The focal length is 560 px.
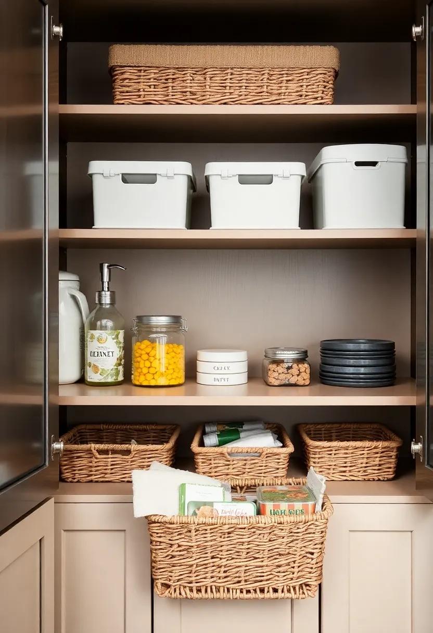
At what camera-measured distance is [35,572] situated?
3.99 ft

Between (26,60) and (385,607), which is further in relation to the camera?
(385,607)

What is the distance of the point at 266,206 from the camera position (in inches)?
58.7

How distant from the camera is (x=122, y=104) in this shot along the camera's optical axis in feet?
4.89

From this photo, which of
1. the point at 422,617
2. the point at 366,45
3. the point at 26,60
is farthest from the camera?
the point at 366,45

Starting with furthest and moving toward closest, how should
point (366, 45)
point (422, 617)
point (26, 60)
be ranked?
1. point (366, 45)
2. point (422, 617)
3. point (26, 60)

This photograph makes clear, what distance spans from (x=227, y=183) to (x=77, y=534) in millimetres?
982

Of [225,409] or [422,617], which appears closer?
[422,617]

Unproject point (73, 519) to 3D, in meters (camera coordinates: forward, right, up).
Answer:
(1.41, -0.36, -0.51)

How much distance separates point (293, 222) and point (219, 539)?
0.82 m

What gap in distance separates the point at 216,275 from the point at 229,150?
406mm

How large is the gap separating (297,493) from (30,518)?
60 centimetres

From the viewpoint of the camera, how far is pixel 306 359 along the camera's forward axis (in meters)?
1.73

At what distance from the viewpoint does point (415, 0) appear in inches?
58.4

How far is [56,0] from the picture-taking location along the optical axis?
136 cm

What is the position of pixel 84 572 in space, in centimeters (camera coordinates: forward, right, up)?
(139, -33, -64)

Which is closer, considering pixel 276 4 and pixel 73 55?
pixel 276 4

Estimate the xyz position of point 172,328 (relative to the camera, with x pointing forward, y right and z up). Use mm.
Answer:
(1591, -127, -35)

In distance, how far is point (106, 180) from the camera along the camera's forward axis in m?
1.51

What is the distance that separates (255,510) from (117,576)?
0.42 metres

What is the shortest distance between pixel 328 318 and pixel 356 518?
0.65m

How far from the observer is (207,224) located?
1.84 metres

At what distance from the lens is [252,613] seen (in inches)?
53.2
